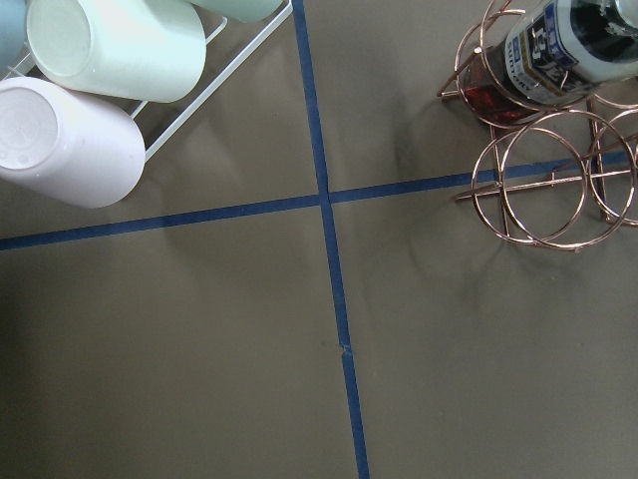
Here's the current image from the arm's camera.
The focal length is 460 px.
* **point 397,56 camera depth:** 0.40 m
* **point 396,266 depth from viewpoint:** 0.41 m
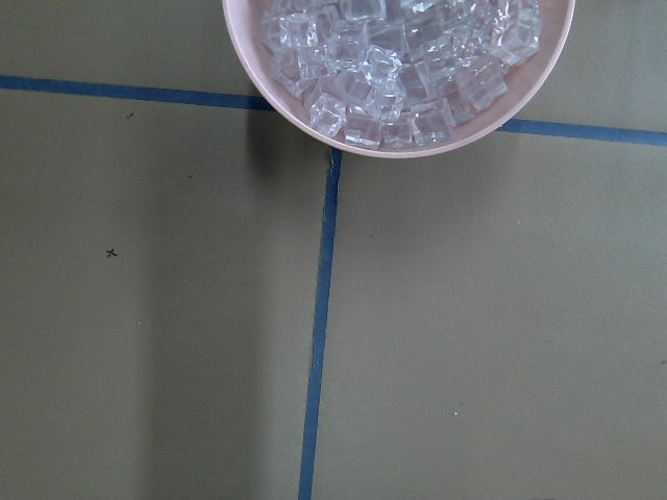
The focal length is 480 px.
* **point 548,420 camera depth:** 0.38 m
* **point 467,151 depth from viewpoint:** 0.37 m
